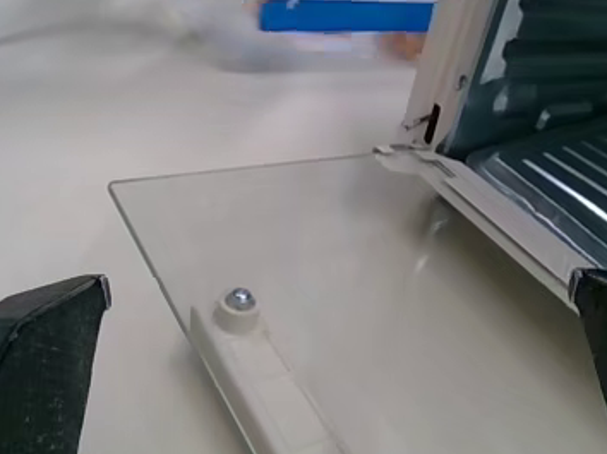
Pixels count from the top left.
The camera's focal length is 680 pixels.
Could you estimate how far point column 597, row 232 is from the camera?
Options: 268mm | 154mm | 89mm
268mm
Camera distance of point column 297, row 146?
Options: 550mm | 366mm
366mm
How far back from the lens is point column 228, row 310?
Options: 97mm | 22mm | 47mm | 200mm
200mm
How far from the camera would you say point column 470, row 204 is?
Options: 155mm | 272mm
272mm
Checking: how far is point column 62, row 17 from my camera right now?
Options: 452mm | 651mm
452mm
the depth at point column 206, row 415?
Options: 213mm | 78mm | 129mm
213mm
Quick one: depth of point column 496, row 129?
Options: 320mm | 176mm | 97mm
320mm
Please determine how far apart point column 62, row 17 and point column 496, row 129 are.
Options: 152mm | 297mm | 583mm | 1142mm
297mm
